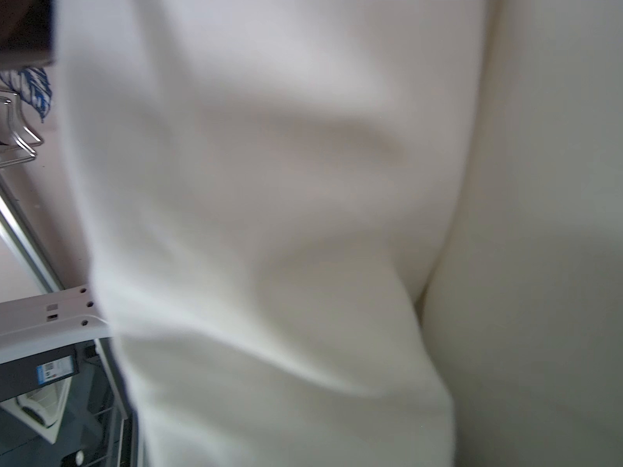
> Estimate the distance from the camera to the spot at pixel (80, 317).
A: 28.9 centimetres
B: 46.0 centimetres
C: 116.9 centimetres
D: 73.3 centimetres
A
> Camera-to-spot at pixel (286, 430) range?
A: 9.9 centimetres
B: 6.4 centimetres
C: 15.2 centimetres
B
> The spot at pixel (311, 369) further away than the spot at pixel (59, 266)?
A: No
B: Yes
A
> Let me know the depth of the spot at pixel (64, 300).
A: 29.2 centimetres
B: 7.3 centimetres
C: 14.6 centimetres
A
